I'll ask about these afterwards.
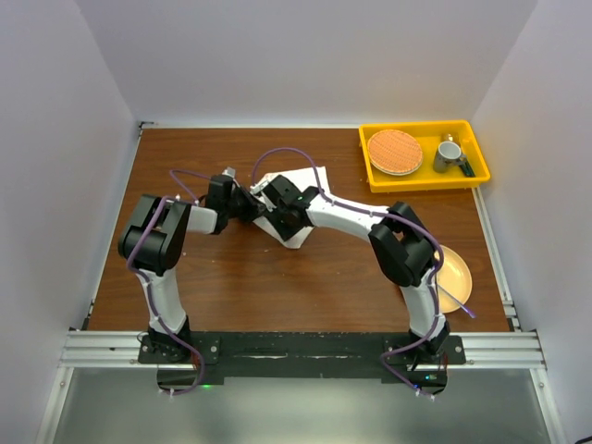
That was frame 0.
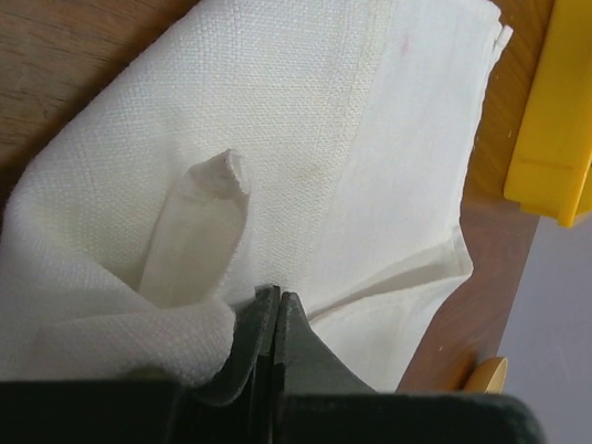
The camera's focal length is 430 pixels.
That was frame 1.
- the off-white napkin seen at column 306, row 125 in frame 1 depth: 13.9 cm
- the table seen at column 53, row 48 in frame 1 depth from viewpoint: 8.1 cm
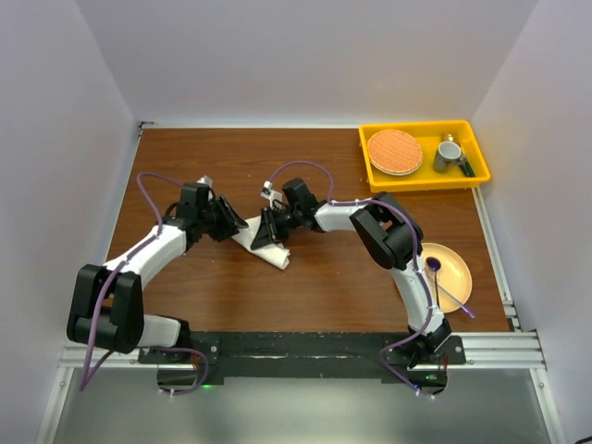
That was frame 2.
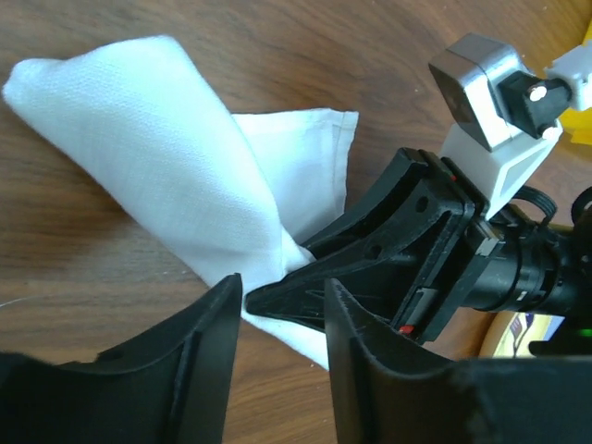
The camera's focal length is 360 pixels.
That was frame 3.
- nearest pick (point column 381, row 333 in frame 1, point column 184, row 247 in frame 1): point column 184, row 247 in frame 1
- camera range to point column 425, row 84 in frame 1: 19.2 cm
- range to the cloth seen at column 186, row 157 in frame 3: 14.1 cm
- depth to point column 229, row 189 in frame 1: 11.8 cm
